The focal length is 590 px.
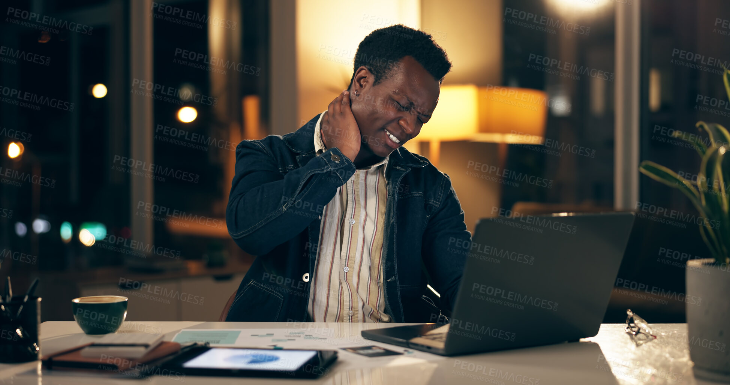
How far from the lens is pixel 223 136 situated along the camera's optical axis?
11.7 feet

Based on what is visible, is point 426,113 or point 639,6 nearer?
point 426,113

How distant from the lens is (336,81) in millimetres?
3365

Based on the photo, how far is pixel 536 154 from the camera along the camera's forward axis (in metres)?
3.76

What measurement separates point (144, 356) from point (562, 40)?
3504mm

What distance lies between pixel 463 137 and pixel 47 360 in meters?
2.83

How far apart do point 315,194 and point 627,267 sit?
86.4 inches

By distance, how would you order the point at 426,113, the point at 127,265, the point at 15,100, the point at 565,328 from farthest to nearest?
the point at 15,100 → the point at 127,265 → the point at 426,113 → the point at 565,328

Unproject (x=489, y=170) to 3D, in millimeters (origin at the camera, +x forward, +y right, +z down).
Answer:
(3877, 809, -144)

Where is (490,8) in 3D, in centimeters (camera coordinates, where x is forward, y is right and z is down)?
(389, 82, -120)

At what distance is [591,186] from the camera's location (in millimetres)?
3678

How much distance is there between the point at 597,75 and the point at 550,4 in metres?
0.56

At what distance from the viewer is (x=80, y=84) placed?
11.2ft

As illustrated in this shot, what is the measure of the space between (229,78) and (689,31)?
268 centimetres

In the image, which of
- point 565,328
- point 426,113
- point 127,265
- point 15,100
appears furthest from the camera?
point 15,100

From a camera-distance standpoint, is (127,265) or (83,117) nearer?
(127,265)

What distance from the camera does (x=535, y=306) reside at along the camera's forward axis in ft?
3.13

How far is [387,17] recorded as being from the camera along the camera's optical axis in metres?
3.69

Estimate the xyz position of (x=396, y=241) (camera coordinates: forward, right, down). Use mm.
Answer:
(1560, 82, 130)

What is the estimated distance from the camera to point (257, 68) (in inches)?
140

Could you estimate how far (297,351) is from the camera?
90 centimetres

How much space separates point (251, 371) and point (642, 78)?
11.2 feet

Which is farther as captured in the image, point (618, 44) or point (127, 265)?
point (618, 44)
